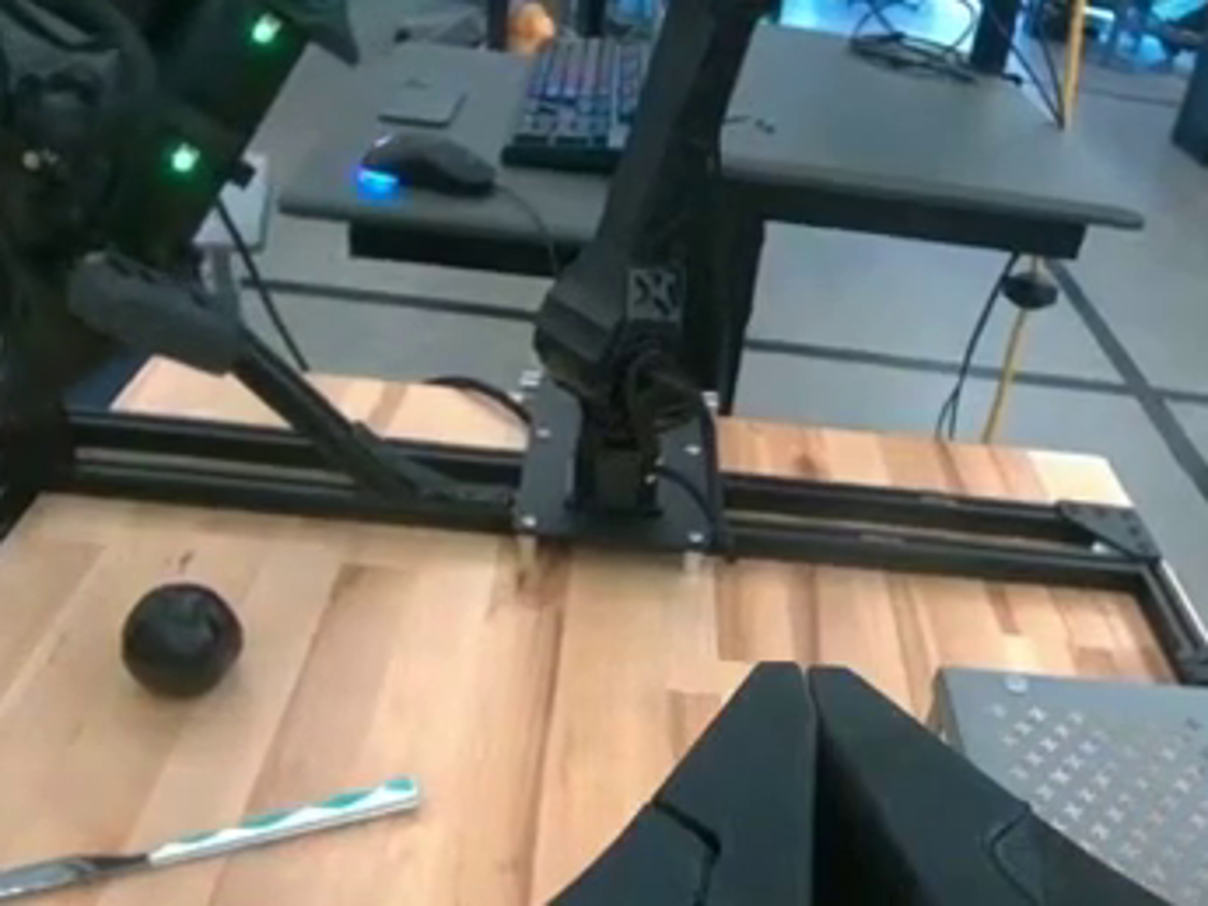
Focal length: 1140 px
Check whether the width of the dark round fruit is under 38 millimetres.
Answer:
Nope
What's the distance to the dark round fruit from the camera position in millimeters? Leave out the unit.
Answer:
573
